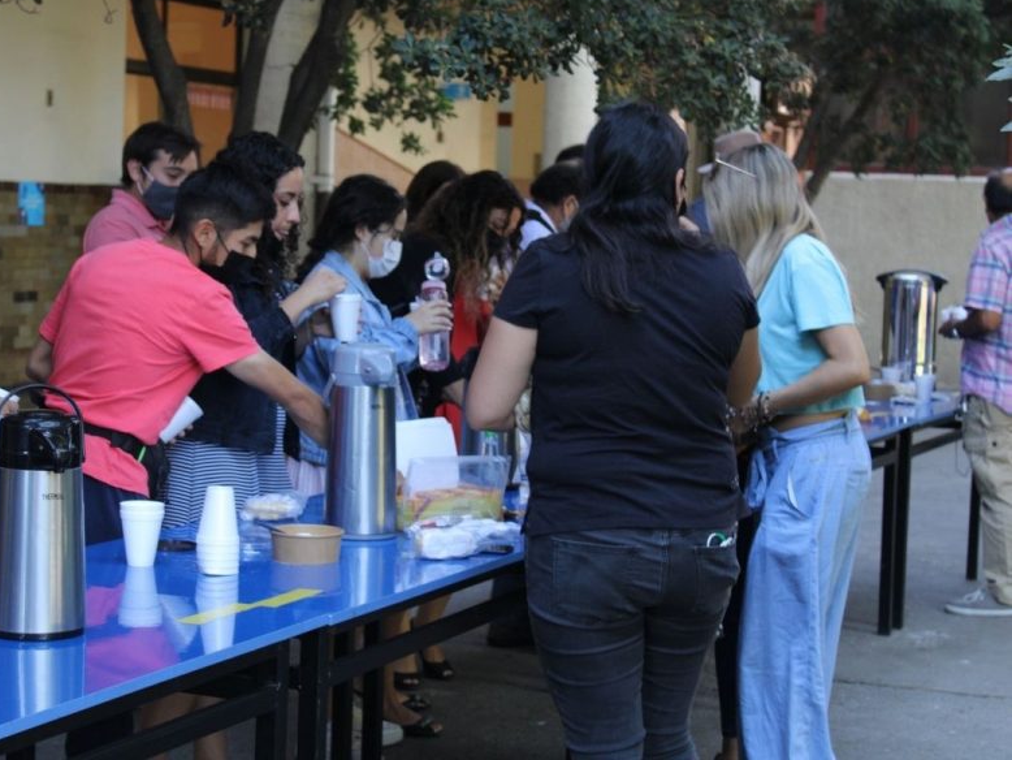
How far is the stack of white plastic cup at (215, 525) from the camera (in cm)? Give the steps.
Edges: (218, 485), (217, 576)
Actual size: about 20.3 cm
Size in pixels = sqrt((218 - 217)^2 + (576 - 485)^2) = 91 px
Focal length: about 1680 px
Depth = focal length * actual size / size in pixels = 1680 * 20.3 / 91 = 374.8 cm
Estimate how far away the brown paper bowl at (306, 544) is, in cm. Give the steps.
Edges: (272, 543), (341, 543)
Actual size: about 16.0 cm
Size in pixels = 341 - 272 = 69 px
Depth = focal length * actual size / size in pixels = 1680 * 16.0 / 69 = 389.6 cm
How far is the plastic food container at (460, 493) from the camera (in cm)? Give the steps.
Edges: (399, 495), (505, 489)
Actual size: about 27.9 cm
Size in pixels = sqrt((505 - 399)^2 + (495 - 489)^2) = 106 px
Depth = focal length * actual size / size in pixels = 1680 * 27.9 / 106 = 442.2 cm
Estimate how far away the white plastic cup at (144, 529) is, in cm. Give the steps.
Edges: (141, 500), (141, 568)
Actual size: about 15.1 cm
Size in pixels = 568 - 500 = 68 px
Depth = focal length * actual size / size in pixels = 1680 * 15.1 / 68 = 373.1 cm
